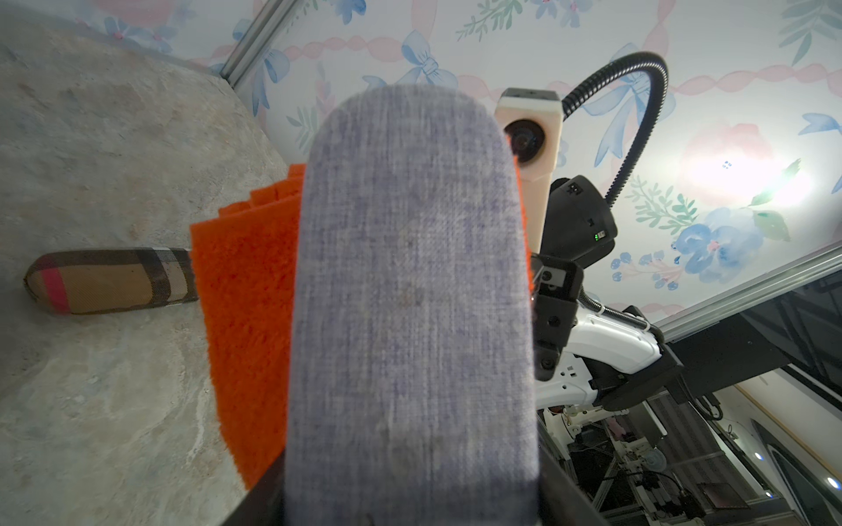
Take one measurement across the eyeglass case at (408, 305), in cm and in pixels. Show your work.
True size ≈ 5.7 cm
Endpoints: (294, 305), (530, 305)
Size in pixels = 530 - 294 = 236 px
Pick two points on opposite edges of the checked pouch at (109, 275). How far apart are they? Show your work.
True size ≈ 5.9 cm
Endpoints: (108, 249), (112, 312)
Size in pixels = √((112 - 108)² + (312 - 249)²) = 63 px
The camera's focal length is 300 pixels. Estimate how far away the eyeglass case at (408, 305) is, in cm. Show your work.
Depth = focal length × true size / size in pixels = 300 × 5.7 / 236 = 7.2 cm
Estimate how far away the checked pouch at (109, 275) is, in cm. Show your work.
Depth = focal length × true size / size in pixels = 300 × 5.9 / 63 = 28.1 cm
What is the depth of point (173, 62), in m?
0.543
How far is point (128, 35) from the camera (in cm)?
49.5
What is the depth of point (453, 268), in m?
0.069
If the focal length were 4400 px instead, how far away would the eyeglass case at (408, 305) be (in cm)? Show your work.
Depth = focal length × true size / size in pixels = 4400 × 5.7 / 236 = 106.3 cm
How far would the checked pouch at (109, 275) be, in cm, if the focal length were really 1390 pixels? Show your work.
Depth = focal length × true size / size in pixels = 1390 × 5.9 / 63 = 130.2 cm
